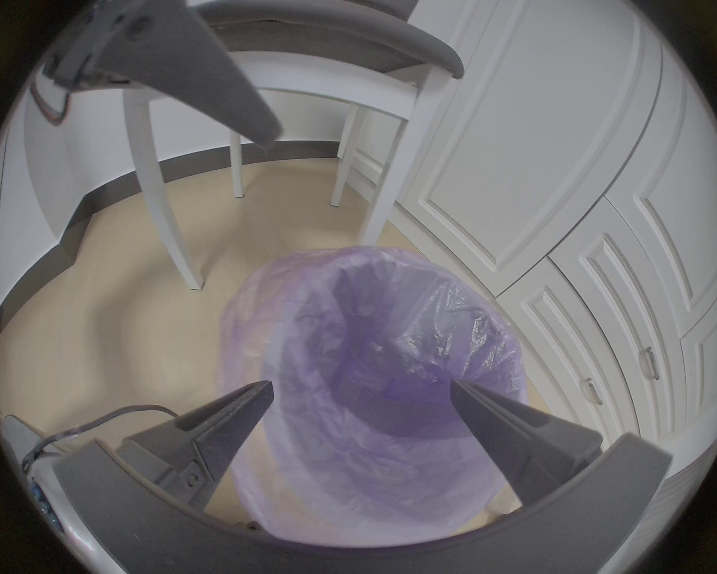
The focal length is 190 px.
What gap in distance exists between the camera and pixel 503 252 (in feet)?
1.335

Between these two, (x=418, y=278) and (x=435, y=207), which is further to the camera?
(x=435, y=207)

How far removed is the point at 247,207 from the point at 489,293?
76.3cm

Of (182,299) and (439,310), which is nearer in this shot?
(439,310)

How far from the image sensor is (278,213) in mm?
547

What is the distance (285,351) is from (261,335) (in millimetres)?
18

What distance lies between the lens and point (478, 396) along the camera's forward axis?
0.067 meters

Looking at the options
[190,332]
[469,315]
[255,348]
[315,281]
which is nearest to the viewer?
[255,348]

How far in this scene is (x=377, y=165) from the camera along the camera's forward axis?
0.603 m

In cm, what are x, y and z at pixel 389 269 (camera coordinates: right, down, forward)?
(3.0, -1.7, 18.6)

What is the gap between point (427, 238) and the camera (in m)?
0.580

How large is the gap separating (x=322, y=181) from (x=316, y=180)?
0.088 feet

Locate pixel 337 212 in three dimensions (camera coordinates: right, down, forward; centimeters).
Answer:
(-7.0, -25.3, 62.5)

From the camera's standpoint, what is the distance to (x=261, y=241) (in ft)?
1.515

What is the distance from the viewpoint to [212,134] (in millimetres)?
499

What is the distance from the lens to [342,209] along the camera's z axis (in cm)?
64.6

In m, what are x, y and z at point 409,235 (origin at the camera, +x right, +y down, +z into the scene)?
(0.172, -0.177, 0.633)

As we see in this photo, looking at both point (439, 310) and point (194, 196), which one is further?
point (194, 196)

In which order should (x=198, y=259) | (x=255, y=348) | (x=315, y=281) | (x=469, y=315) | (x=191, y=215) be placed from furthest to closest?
(x=191, y=215) > (x=198, y=259) > (x=469, y=315) > (x=315, y=281) > (x=255, y=348)

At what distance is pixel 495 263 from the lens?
434 mm

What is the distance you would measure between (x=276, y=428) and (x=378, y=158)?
728 millimetres

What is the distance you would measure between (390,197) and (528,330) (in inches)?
19.65

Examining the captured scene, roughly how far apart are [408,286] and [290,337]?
12.5cm
